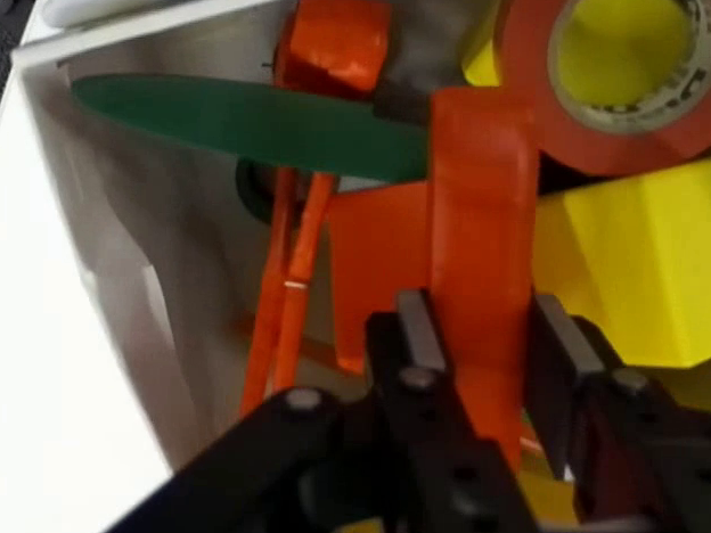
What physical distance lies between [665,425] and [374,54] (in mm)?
121

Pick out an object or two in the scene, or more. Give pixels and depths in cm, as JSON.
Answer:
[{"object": "yellow block", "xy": [672, 256], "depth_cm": 20.0}]

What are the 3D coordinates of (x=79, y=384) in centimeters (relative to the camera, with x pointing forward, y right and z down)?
(32.7, -11.7, 5.0)

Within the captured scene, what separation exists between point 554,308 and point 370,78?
83 mm

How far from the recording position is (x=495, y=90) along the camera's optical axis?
0.16 meters

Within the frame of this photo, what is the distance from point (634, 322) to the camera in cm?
20.8

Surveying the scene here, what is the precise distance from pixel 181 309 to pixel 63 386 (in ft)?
0.38

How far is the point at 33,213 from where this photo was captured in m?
0.29

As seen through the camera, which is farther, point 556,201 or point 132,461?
point 132,461

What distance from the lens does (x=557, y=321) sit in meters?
0.15

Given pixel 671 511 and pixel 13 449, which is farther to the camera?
pixel 13 449

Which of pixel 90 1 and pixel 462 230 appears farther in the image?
pixel 90 1

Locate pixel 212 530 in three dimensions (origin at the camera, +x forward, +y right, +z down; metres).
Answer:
(0.096, -0.018, 0.032)

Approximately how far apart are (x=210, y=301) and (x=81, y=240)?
0.286 ft

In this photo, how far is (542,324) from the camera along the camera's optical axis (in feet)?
0.51

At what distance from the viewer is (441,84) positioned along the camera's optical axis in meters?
0.27

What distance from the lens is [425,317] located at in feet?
0.50

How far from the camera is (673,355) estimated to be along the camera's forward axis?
20.1cm
